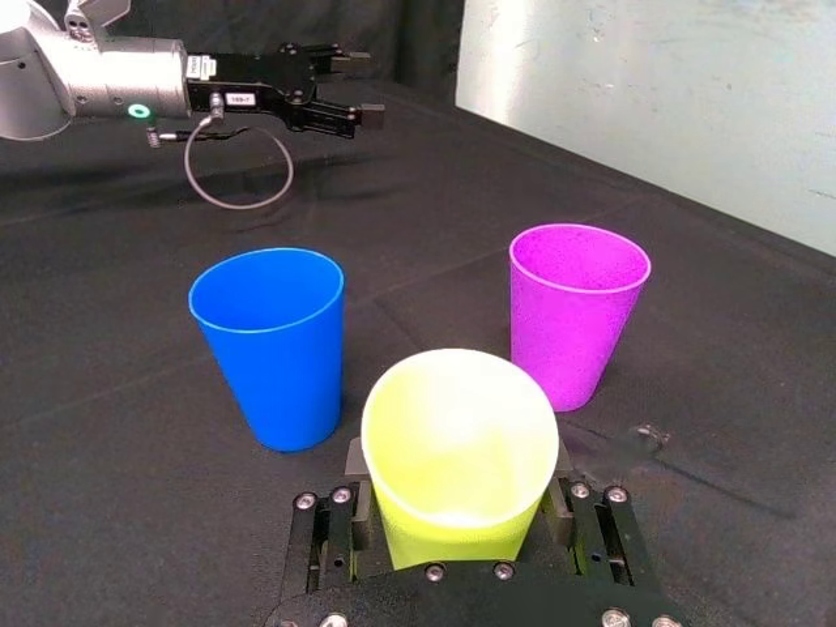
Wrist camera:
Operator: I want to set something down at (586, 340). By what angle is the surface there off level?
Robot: 82°
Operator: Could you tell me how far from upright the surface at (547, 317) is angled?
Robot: 8°
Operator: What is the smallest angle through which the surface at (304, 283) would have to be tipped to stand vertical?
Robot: 7°
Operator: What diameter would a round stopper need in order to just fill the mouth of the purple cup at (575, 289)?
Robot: 6.2cm
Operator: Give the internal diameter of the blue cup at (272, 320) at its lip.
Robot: 5.9cm
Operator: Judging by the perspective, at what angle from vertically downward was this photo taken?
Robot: 54°
